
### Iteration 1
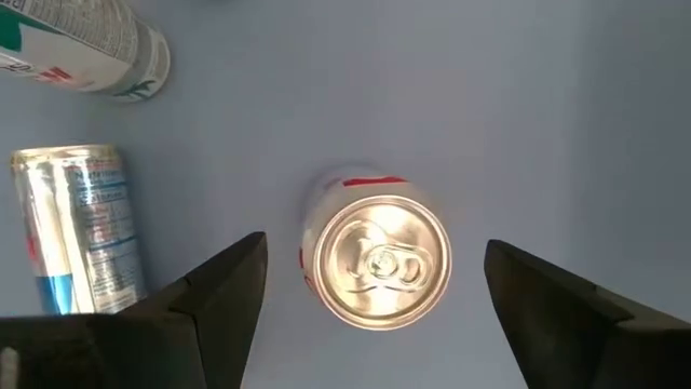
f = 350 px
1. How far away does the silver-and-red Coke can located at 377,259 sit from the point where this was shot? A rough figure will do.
approximately 13 centimeters

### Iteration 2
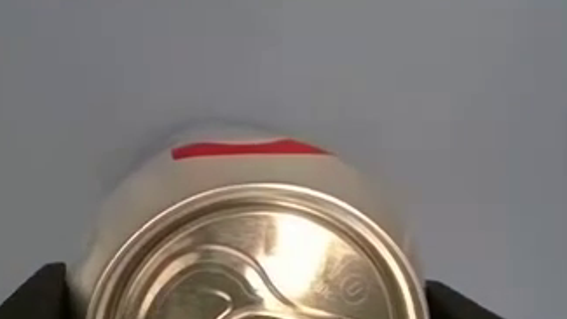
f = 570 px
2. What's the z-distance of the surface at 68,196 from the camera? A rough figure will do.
approximately 18 centimeters

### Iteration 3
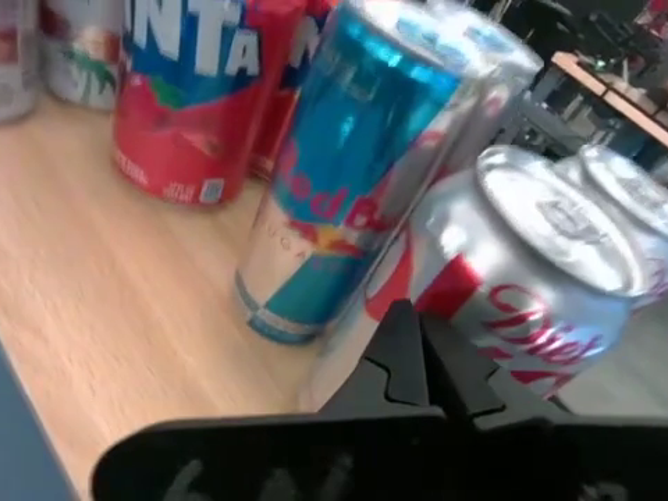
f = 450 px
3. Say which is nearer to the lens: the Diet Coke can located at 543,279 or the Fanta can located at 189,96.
the Diet Coke can

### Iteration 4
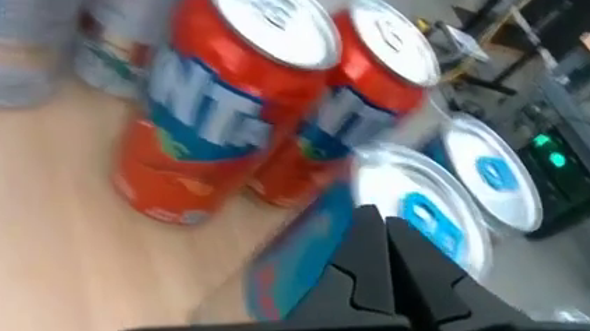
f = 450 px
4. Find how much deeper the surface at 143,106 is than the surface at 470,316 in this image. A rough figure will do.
approximately 13 centimeters
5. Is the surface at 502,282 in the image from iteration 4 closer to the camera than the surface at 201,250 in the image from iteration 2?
no
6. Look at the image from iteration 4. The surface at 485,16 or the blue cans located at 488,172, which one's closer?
the blue cans located at 488,172
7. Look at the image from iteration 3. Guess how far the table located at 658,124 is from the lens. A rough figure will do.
approximately 194 centimeters
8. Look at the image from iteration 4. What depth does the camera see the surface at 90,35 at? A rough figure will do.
approximately 23 centimeters
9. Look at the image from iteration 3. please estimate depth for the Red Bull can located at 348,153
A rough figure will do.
approximately 14 centimeters
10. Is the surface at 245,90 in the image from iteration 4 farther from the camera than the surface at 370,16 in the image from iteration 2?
no
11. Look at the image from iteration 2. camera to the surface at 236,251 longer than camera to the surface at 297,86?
no
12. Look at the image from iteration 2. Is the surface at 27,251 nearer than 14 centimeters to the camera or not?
no
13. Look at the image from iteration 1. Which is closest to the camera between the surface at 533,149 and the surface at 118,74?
the surface at 118,74
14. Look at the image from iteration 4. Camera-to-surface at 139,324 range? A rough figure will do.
approximately 20 centimeters
